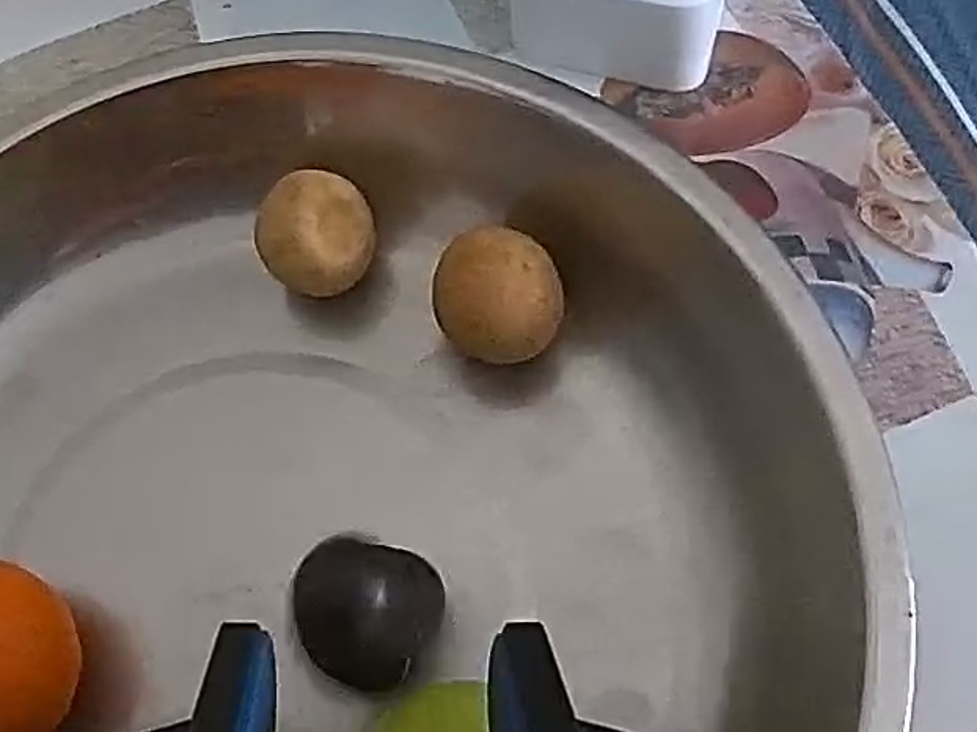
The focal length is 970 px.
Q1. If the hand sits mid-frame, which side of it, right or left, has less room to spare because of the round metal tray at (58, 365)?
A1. Left

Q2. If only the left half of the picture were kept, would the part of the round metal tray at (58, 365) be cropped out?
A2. No

